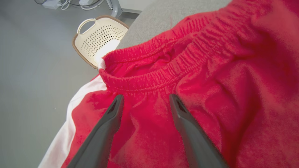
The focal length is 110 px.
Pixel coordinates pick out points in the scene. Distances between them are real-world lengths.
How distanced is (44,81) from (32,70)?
7.49 inches

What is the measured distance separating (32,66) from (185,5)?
43.99 inches

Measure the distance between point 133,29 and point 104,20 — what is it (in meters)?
0.445

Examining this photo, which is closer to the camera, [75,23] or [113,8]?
[113,8]

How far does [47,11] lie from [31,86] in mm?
920

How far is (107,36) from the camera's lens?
23.89 inches

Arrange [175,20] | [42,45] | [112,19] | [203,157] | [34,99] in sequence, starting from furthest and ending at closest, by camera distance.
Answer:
1. [42,45]
2. [34,99]
3. [112,19]
4. [175,20]
5. [203,157]

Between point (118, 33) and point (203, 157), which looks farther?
point (118, 33)

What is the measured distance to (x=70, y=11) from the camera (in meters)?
1.031

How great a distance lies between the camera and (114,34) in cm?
59.8

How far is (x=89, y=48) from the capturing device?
590 millimetres

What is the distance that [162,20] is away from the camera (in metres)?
0.217

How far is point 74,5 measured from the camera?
1.021m

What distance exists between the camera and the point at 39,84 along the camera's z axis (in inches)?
28.98

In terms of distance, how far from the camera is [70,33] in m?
0.912

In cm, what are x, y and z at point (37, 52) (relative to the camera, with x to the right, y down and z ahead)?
(-91.2, -30.4, 87.4)

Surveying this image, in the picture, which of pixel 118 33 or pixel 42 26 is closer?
pixel 118 33

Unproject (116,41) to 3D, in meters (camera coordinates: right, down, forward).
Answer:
(-0.181, -0.267, 0.620)

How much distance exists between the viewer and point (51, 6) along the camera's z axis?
40.87 inches

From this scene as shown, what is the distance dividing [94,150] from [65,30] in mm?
1252

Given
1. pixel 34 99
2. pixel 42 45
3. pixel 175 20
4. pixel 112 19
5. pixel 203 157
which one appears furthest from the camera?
pixel 42 45

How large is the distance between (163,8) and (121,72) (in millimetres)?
192

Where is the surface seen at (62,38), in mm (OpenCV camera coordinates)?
(-720, -418, 901)
